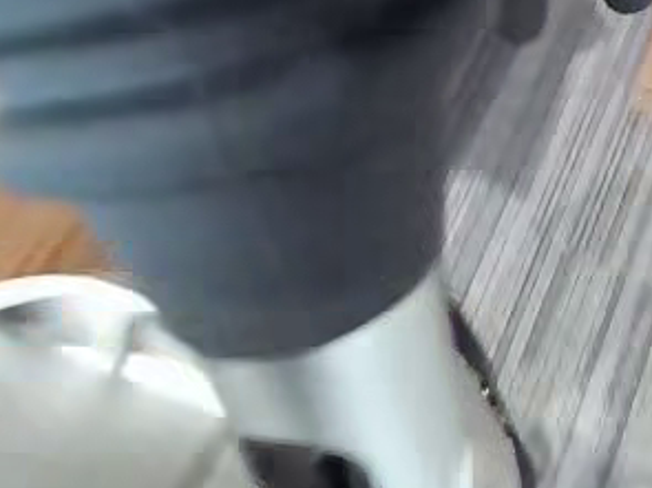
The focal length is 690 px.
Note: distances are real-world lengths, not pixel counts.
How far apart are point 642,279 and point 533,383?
15.0 cm

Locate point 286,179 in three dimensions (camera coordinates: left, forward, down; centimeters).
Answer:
(0.5, 9.3, -0.9)

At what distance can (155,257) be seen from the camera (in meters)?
0.10

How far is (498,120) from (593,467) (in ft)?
1.17

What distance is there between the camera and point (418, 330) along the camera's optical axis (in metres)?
0.12

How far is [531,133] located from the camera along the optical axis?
0.74 metres

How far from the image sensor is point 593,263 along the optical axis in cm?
67.5

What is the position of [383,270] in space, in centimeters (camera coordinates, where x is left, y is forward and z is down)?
(-0.9, 10.8, 0.4)

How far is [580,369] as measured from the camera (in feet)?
2.10

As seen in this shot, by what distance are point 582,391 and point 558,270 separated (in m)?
0.12

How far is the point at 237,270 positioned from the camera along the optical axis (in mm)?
103

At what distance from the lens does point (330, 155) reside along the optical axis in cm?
9.2

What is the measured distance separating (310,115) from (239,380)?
0.05 m

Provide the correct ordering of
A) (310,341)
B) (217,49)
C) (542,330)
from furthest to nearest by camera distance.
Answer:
(542,330)
(310,341)
(217,49)

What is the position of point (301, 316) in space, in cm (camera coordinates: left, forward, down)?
(0.4, 10.9, 1.1)

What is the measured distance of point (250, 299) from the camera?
10.6 cm

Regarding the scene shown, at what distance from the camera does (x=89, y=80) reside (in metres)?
0.09

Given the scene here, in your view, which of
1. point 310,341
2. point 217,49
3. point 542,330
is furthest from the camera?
point 542,330

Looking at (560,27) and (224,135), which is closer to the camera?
(224,135)

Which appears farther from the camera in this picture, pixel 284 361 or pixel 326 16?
pixel 284 361

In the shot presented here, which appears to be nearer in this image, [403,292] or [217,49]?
[217,49]

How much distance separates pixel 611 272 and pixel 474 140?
0.20 meters

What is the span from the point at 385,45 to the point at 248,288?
41mm
